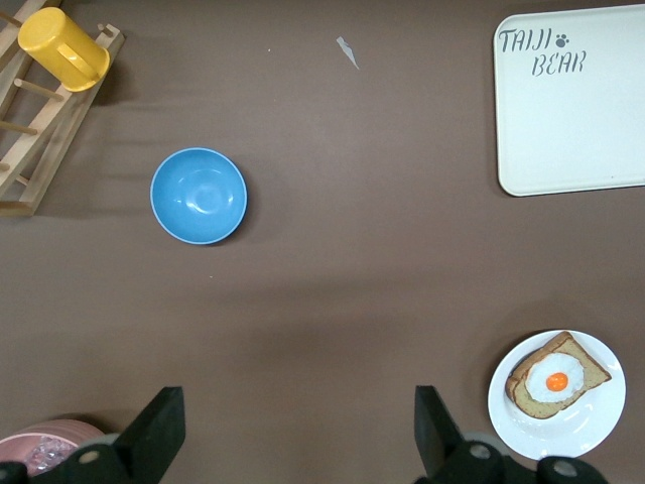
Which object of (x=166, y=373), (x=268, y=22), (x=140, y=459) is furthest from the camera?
(x=166, y=373)

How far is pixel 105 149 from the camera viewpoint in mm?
585

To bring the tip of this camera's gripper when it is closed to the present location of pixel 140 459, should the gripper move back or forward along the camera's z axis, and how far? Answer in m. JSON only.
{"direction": "back", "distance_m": 0.048}

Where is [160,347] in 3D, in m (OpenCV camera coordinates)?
(-0.265, 0.162, 0.624)

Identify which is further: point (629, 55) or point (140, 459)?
point (629, 55)

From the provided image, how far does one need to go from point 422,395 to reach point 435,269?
0.498m

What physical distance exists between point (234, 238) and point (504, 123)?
452mm

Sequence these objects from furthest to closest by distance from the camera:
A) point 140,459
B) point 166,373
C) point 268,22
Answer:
point 166,373 → point 268,22 → point 140,459

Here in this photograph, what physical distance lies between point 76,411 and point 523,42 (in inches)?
36.00

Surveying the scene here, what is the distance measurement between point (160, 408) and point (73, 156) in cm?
59.2

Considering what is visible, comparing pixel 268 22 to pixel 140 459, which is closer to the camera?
pixel 140 459

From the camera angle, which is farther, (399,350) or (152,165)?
(399,350)

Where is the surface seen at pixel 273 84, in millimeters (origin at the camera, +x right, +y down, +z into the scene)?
(-78, -242, 580)

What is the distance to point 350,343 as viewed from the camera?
24.86 inches

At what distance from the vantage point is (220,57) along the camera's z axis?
0.574 metres

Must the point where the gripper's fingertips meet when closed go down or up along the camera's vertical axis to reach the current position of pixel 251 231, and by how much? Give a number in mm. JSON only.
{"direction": "up", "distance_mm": 85}

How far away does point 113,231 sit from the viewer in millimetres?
600

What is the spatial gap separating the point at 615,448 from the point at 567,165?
49.3 centimetres

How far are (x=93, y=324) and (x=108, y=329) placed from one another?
2.5 cm

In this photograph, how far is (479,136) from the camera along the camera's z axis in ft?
1.961

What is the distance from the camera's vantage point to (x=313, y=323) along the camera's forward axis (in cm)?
62.6

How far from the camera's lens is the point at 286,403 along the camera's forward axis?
0.641m

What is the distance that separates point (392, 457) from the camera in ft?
2.158

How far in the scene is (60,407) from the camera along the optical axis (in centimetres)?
63.2

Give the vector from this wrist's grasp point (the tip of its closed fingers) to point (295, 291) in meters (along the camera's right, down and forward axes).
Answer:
(-0.037, 0.010, 0.455)

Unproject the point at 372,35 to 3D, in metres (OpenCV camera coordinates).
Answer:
(0.069, -0.313, 0.577)

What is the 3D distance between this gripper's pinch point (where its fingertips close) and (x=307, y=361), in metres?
0.486
